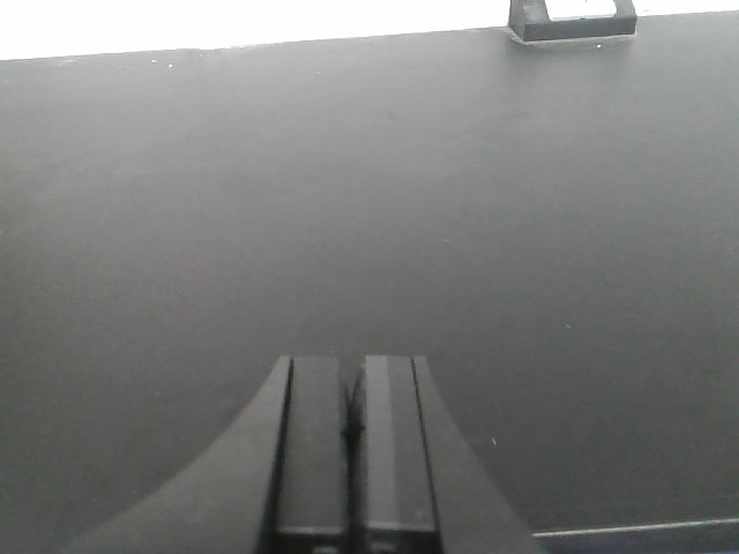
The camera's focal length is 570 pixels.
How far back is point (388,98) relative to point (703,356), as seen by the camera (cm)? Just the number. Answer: 34.0
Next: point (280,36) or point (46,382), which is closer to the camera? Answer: point (46,382)
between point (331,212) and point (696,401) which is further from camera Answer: point (331,212)
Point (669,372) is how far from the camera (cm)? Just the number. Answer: 28.8
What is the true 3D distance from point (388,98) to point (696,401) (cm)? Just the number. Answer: 45.1
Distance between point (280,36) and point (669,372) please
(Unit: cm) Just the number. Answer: 78.9
